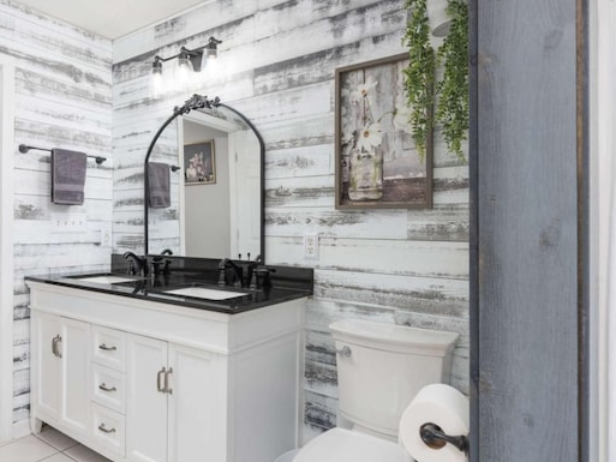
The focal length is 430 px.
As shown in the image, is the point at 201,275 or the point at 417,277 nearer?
the point at 417,277

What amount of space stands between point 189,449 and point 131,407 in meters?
0.38

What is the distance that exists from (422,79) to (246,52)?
1.09 metres

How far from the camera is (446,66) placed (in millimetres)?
1458

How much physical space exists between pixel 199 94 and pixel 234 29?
0.40m

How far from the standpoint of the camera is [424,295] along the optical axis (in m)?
1.77

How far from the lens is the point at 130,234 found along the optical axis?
110 inches

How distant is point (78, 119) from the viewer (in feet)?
8.86

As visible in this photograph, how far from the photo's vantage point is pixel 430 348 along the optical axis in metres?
1.55

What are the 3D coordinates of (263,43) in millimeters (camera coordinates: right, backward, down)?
(-231, -2207, -963)

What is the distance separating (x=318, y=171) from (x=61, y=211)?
170 centimetres

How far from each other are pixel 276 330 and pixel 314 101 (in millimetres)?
1070

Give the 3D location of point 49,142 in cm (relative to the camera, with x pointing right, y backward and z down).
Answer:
(-158, -255, -54)

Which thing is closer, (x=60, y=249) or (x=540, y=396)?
(x=540, y=396)

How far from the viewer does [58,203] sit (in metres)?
2.51

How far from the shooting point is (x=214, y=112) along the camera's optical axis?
2.37 metres

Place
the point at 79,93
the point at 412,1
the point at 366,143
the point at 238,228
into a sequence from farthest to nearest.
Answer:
the point at 79,93
the point at 238,228
the point at 366,143
the point at 412,1

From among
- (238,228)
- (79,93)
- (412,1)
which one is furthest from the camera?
(79,93)

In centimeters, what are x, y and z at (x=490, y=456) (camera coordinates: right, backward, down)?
(30, -73, 37)

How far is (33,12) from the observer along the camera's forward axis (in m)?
2.45

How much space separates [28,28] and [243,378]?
2380mm

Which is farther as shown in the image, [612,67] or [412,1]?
[412,1]

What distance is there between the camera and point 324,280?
201cm
